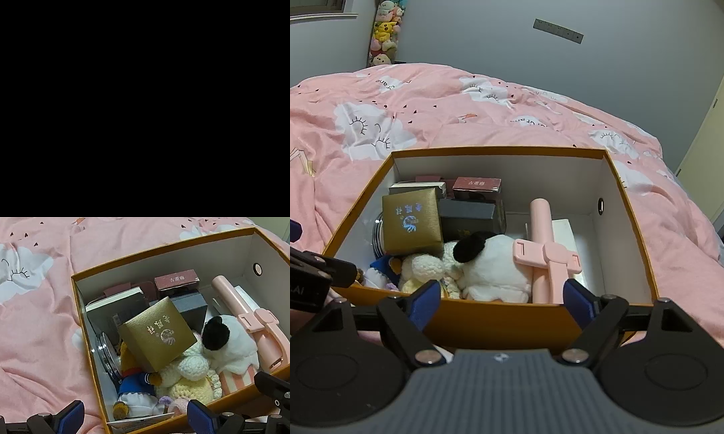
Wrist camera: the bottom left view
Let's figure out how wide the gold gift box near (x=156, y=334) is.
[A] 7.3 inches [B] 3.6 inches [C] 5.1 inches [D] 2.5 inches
D
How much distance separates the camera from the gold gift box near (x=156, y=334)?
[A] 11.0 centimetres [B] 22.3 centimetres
B
